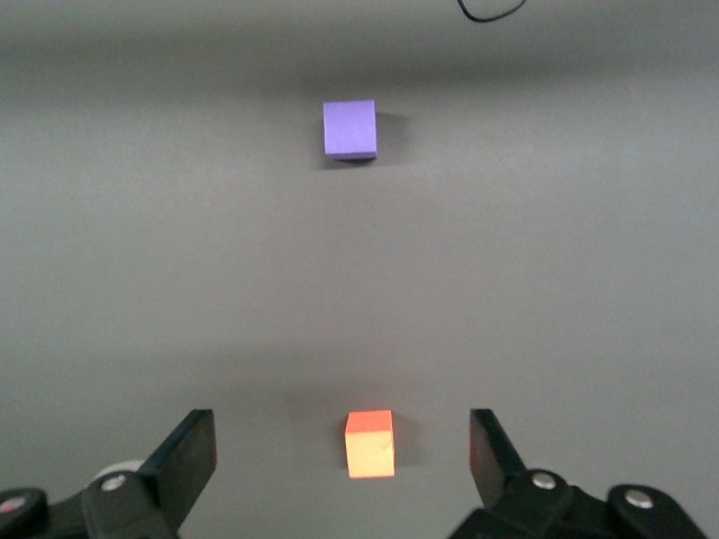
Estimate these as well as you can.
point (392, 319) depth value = 60 cm
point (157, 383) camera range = 64 cm
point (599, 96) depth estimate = 55 cm
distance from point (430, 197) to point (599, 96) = 25 cm
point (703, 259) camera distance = 57 cm
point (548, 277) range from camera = 59 cm
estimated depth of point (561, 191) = 57 cm
